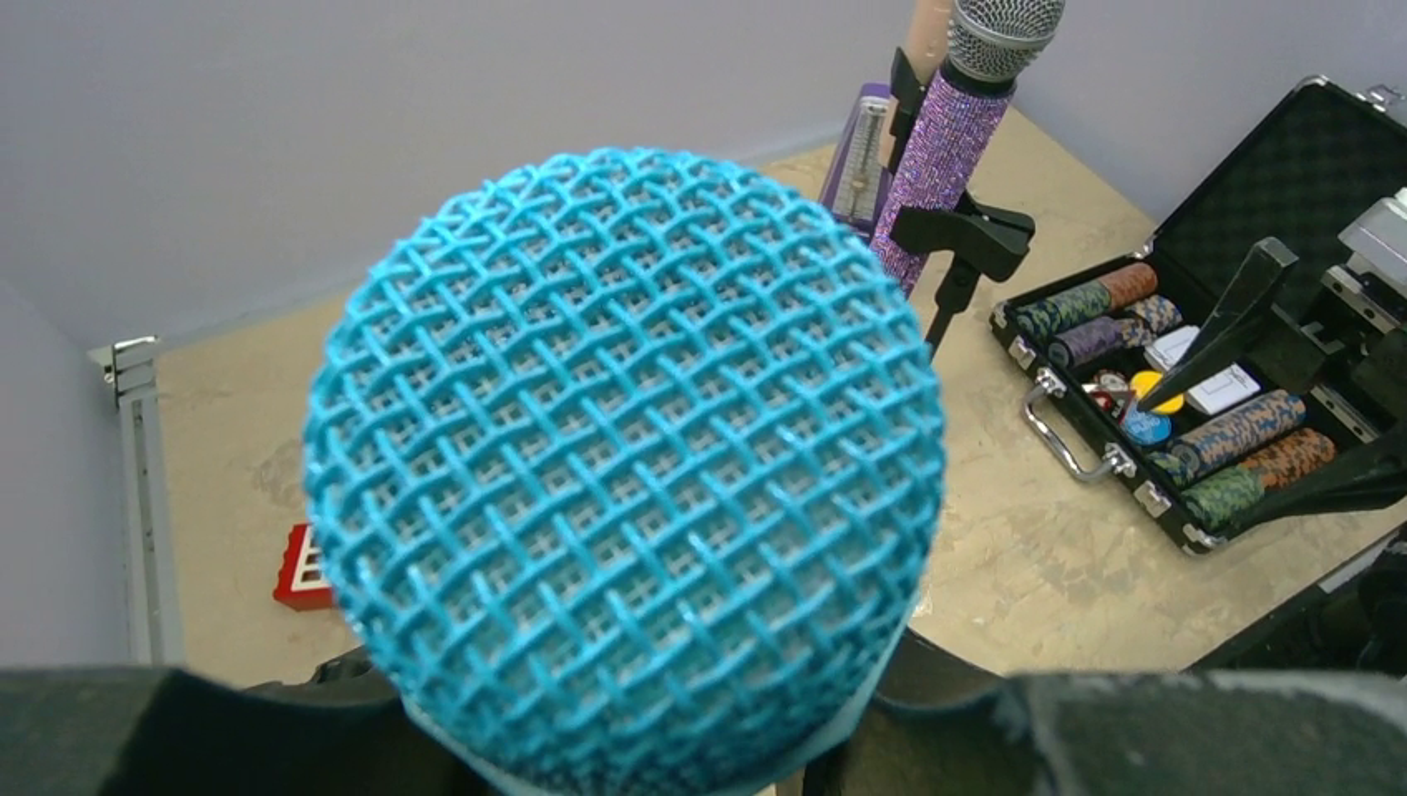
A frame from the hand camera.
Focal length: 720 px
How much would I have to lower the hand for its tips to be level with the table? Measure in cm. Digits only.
44.8
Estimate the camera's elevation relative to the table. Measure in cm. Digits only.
58.4
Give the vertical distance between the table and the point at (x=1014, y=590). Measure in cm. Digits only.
0.0
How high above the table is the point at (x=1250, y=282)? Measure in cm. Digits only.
30.4
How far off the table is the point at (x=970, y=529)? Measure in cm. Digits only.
0.0
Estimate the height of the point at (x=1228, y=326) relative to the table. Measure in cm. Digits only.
27.5
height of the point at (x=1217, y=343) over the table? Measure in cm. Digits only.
26.4
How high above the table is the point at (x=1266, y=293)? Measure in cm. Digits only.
30.4
